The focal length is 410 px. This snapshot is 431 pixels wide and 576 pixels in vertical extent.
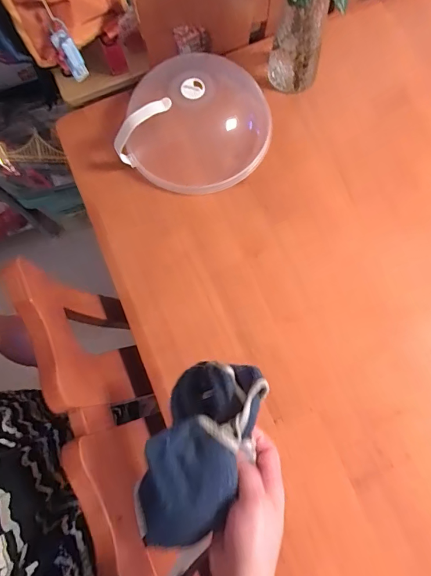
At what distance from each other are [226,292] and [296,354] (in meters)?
0.14

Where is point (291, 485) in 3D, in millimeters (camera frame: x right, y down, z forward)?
(107, 276, 575)

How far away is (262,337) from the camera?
0.62 metres

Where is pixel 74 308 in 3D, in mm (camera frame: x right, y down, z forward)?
(-208, 30, 604)

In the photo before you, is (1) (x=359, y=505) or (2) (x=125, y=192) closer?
(1) (x=359, y=505)

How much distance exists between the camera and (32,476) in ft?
1.67

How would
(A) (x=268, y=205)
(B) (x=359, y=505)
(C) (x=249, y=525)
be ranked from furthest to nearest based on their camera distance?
(A) (x=268, y=205) > (B) (x=359, y=505) > (C) (x=249, y=525)

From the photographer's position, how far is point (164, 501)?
1.188ft

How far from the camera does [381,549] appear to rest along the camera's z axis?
0.55 m

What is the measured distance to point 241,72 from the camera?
69.7 centimetres

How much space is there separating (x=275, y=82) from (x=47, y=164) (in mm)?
651

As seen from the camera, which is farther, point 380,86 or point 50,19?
point 380,86

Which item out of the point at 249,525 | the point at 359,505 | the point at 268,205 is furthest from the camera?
the point at 268,205

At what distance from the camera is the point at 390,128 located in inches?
27.16

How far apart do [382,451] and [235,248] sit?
362 millimetres

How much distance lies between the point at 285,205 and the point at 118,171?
29.6 cm

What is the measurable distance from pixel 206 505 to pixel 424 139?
654 mm

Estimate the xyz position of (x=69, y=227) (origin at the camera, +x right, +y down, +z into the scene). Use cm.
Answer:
(-56.7, -23.7, 160.0)

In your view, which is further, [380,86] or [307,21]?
[380,86]

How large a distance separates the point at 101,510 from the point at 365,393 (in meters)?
0.39

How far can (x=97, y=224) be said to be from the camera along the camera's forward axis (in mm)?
683

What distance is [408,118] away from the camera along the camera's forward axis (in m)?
0.69

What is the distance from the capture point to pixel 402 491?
565 mm
